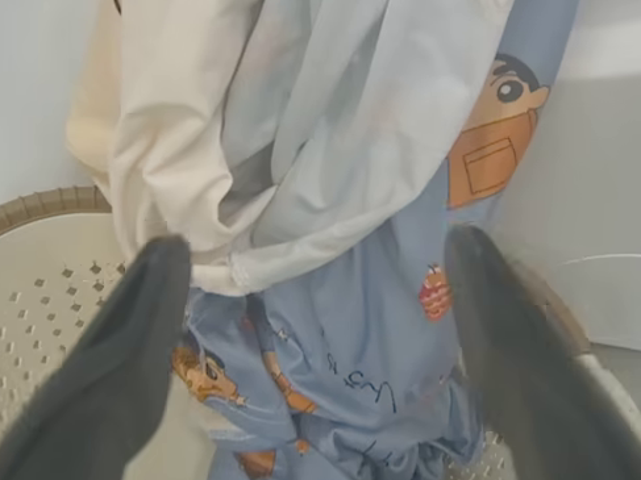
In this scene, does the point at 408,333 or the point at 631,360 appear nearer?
the point at 408,333

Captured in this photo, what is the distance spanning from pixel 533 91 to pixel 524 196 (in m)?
0.100

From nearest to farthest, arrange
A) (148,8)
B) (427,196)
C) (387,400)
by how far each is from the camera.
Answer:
(148,8)
(427,196)
(387,400)

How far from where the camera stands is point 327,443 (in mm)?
317

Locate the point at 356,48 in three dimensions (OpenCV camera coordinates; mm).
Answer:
(10, -55, 183)

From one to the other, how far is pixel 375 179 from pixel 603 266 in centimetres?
19.8

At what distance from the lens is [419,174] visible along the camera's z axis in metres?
0.208

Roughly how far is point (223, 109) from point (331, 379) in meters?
0.145

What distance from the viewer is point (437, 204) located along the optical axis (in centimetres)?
23.4

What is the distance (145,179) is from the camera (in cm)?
19.4

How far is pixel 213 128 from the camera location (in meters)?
0.194

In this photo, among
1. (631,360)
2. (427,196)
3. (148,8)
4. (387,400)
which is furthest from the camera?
(631,360)

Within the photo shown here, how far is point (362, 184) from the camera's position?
0.700 feet

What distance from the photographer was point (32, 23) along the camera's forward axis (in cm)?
23.8

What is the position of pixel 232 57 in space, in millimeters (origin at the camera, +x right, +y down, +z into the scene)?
(-25, -52, 181)

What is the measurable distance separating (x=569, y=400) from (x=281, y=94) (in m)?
0.144

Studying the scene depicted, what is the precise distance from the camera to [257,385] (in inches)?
12.26

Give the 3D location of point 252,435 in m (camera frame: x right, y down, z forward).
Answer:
(-0.033, 0.094, 0.336)

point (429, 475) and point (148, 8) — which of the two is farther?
point (429, 475)

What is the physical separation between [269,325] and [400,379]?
62mm

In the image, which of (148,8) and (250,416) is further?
(250,416)

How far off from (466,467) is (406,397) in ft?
0.255

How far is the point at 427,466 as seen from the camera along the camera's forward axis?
1.110 ft
